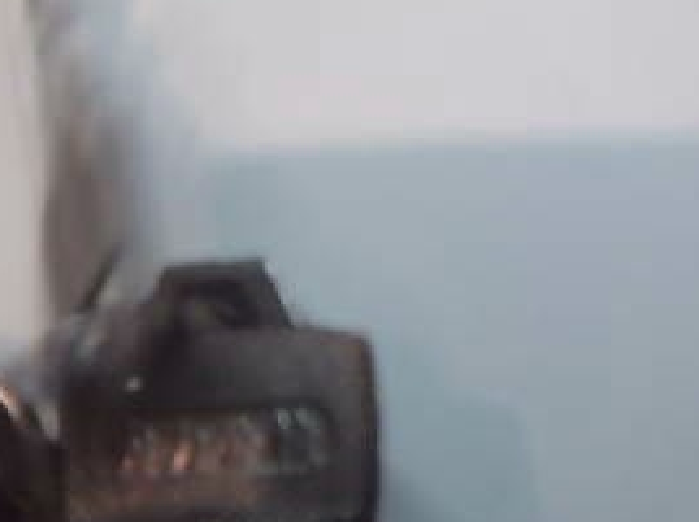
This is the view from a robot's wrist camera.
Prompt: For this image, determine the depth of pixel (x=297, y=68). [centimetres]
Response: Approximately 11.4 cm.

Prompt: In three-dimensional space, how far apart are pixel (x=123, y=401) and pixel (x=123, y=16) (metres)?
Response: It's about 0.042 m.

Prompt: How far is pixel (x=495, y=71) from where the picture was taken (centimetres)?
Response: About 11.1 cm.

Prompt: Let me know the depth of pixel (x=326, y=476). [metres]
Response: 0.095 m.

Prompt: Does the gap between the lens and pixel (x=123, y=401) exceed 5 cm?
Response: yes

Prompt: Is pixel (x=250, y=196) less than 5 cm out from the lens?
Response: no

